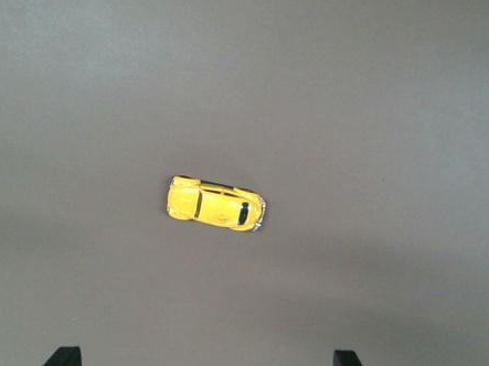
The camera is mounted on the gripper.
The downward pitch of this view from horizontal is 83°.
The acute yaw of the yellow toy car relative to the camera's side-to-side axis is 11°.
